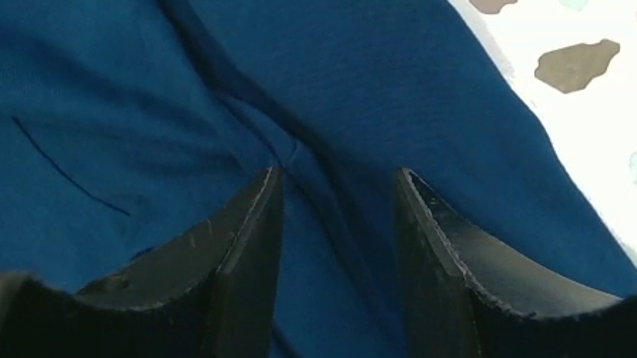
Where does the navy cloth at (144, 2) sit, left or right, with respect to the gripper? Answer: Left
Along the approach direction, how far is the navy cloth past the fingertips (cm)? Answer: 5.6 centimeters
